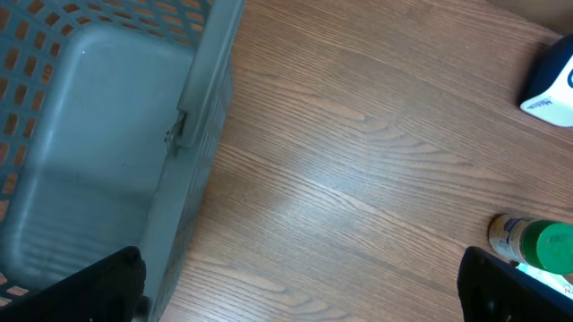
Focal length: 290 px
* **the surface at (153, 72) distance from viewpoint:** 40.9cm
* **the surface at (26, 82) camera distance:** 34.4cm
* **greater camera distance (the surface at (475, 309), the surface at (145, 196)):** The surface at (145, 196)
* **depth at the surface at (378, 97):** 44.7cm
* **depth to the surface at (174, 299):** 41.6cm
